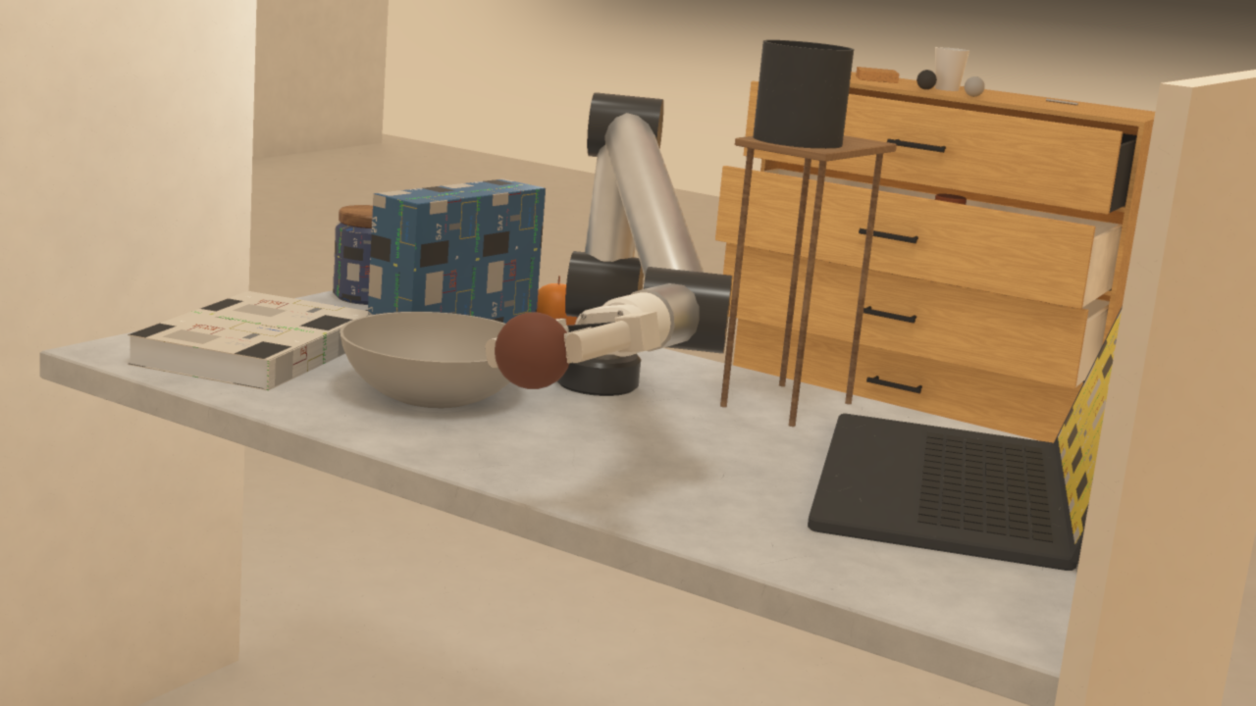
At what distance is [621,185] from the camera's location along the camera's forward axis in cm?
160.2

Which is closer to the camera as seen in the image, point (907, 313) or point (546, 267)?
point (907, 313)

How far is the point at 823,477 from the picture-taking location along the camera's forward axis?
146.3 cm

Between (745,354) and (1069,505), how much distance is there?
203.3 cm

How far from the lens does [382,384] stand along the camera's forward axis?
1568 millimetres

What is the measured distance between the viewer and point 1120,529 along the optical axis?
3.592ft

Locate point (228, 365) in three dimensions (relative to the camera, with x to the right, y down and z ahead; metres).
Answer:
(-0.395, 0.012, 1.618)

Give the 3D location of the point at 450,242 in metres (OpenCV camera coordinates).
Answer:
(-0.189, -0.118, 1.743)

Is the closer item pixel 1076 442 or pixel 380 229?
pixel 1076 442

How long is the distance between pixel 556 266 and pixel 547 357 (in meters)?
4.062

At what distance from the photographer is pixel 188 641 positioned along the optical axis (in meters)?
2.310

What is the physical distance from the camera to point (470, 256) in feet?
5.818

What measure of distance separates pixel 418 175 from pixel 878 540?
5.513m

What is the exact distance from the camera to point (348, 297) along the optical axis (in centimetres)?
196.8

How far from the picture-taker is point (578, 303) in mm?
1675

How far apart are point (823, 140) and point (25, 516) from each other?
3.627 feet

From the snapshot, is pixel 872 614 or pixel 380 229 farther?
pixel 380 229

